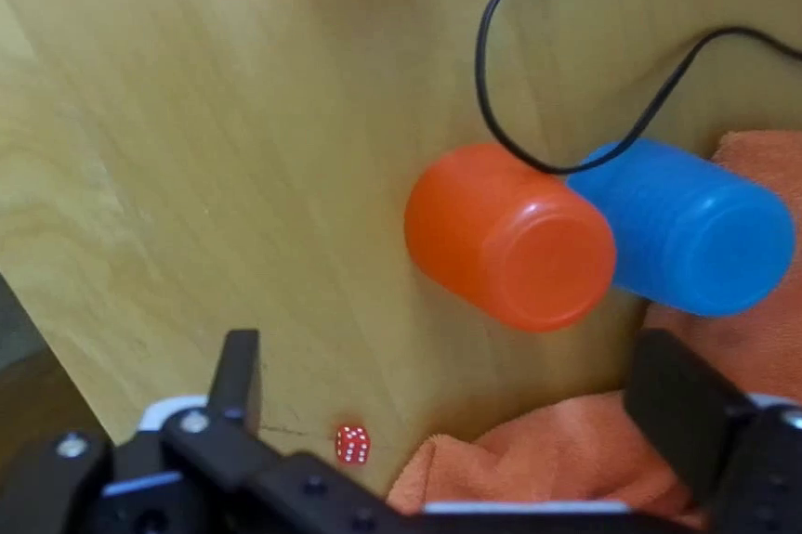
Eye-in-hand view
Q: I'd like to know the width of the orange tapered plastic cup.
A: Roughly 6.2 cm.
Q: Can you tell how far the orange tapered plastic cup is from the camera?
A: Roughly 26.5 cm.
